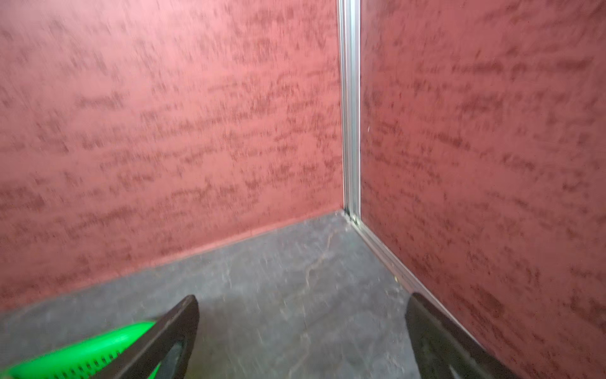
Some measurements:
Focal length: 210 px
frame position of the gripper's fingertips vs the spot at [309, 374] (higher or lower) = higher
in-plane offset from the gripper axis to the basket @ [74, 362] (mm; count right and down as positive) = (-244, 180)
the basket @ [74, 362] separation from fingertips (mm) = 310
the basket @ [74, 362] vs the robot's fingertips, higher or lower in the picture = lower
